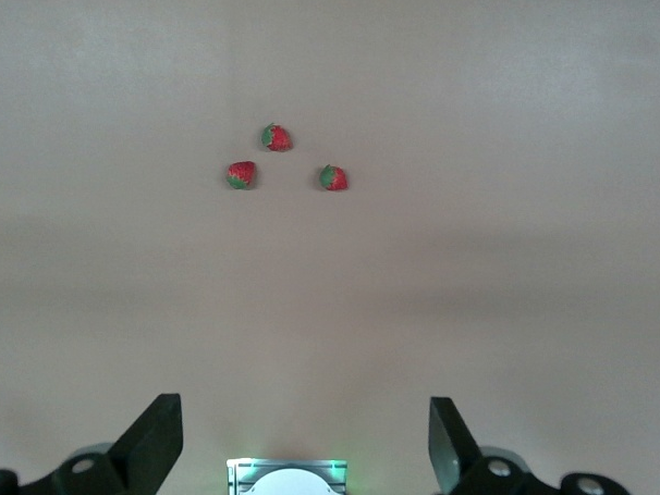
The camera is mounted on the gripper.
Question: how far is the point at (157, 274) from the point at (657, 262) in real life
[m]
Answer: Around 0.725 meters

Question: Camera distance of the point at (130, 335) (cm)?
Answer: Around 61.6 centimeters

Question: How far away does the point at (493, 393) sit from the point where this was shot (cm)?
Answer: Around 66.2 centimeters

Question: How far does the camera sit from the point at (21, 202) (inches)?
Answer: Around 22.0 inches

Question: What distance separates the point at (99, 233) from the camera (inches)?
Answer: Around 22.5 inches

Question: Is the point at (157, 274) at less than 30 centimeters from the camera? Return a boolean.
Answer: False

